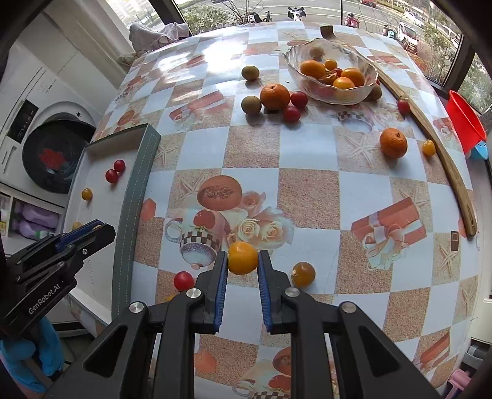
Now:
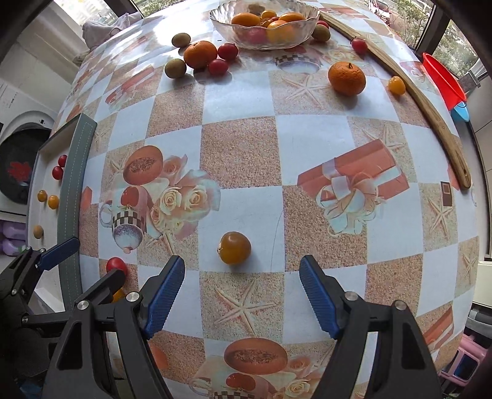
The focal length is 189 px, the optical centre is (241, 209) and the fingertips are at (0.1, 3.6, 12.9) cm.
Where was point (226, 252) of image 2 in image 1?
[299, 277]
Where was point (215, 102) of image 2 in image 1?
[290, 148]
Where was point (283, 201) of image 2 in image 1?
[339, 242]
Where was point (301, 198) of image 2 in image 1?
[352, 241]
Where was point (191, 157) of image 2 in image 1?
[269, 195]
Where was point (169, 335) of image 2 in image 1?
[226, 342]
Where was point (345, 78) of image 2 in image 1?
[394, 146]
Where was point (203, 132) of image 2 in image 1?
[280, 175]
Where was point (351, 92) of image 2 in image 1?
[395, 157]
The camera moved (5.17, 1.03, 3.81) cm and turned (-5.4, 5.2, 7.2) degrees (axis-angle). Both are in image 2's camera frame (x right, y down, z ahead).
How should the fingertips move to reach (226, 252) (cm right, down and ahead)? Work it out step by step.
Same point in image 1: (299, 277)
Lens distortion: too large to triangulate
Estimated depth ≈ 12.1 cm
Right of the camera = (x - centre x) · depth / focal length = (226 - 241) · 12.1 / 189 = -1.0 cm
Down from the camera = (y - centre y) · depth / focal length = (252 - 209) · 12.1 / 189 = 2.8 cm
Offset = (right, down, depth) - fingertips = (-1.0, 2.8, 12.1) - (0.1, 3.6, 12.9) = (-1.1, -0.8, -0.8) cm
Between the fingers? maybe
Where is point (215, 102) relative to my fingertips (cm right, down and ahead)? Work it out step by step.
Same point in image 1: (290, 148)
Lens distortion: too large to triangulate
Estimated depth ≈ 16.0 cm
Right of the camera ≈ -2.5 cm
Down from the camera ≈ -10.4 cm
Offset = (right, down, depth) - fingertips = (-2.5, -10.4, 16.0) - (0.1, 3.6, 12.9) = (-2.6, -14.0, 3.1) cm
Between the fingers? no
